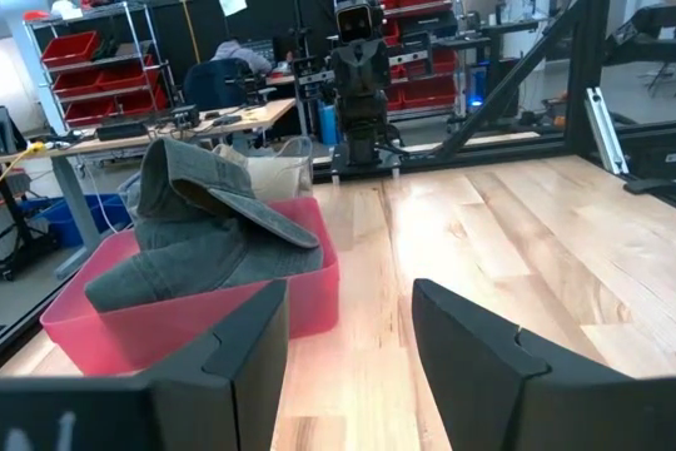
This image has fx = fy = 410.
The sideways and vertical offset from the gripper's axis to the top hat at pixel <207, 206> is 113 millimetres to the left and 53 millimetres down.
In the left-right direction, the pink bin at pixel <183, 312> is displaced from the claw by 124 millimetres to the left.
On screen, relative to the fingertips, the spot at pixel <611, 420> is lower.
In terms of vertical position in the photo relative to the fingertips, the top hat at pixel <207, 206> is further up.
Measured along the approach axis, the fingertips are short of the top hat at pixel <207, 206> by 265 millimetres.
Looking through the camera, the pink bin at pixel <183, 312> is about 343 millimetres away.
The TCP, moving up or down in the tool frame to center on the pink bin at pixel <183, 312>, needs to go 128 millimetres down.
